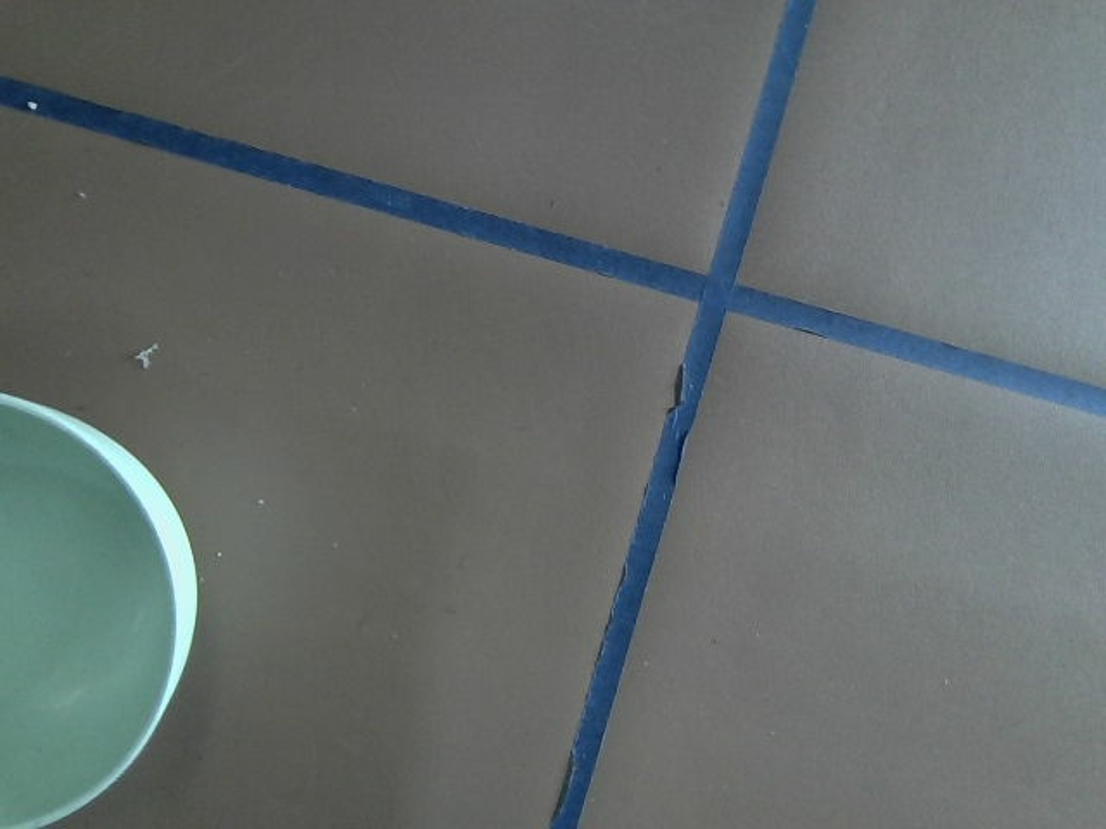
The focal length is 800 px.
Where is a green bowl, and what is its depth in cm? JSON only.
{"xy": [97, 570], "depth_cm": 28.0}
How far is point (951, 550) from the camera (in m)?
0.296
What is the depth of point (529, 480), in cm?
29.1
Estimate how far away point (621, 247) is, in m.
0.287
